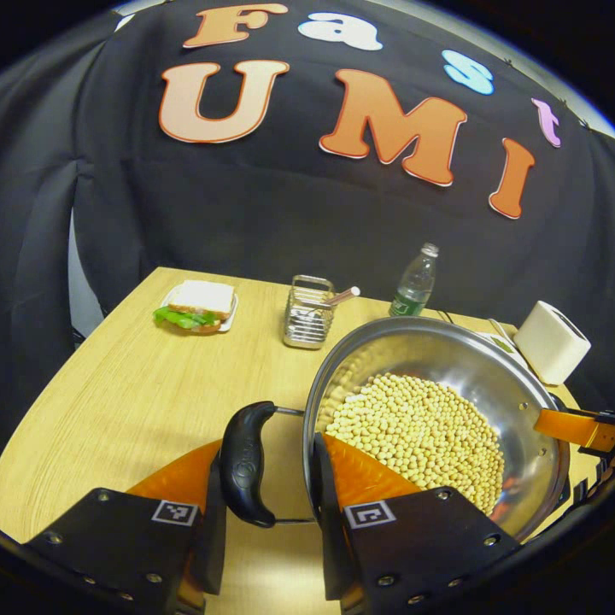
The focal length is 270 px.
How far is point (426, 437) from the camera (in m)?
0.19
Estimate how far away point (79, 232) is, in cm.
64.3
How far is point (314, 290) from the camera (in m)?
0.49
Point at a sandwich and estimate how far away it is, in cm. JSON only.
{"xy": [201, 300], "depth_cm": 47.3}
